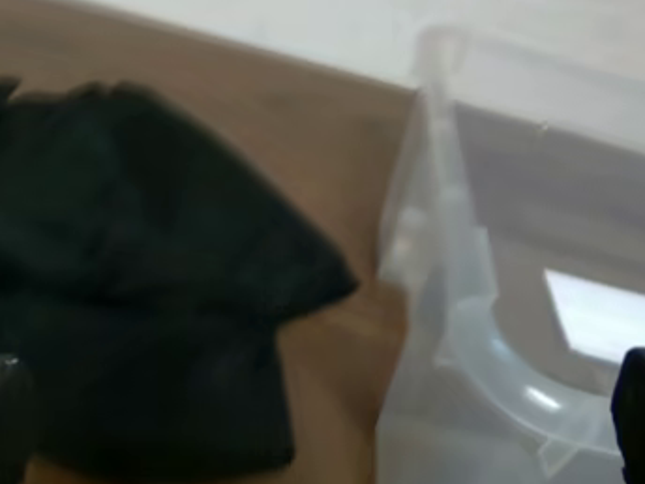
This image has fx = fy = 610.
Query: Give the straight-line distance between the dark garment at x=47, y=229 and the tool tip. I need it in cm.
Result: roughly 17.4 centimetres
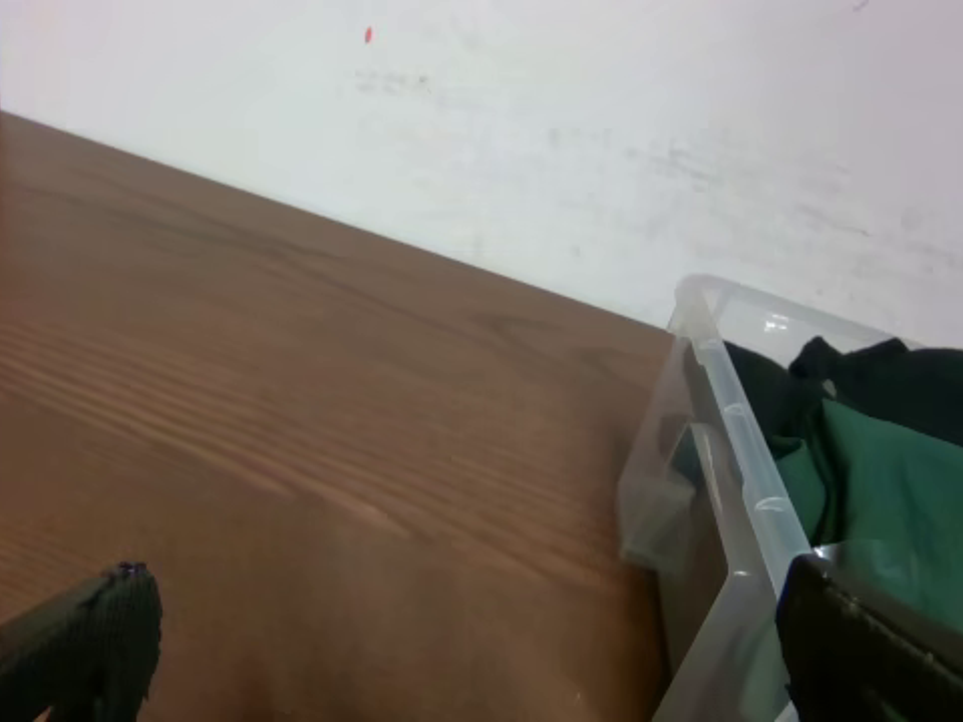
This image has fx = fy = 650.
Query: Give the straight-line distance between the dark garment at x=953, y=394 and the tool tip. I need it in cm.
Result: roughly 30.8 centimetres
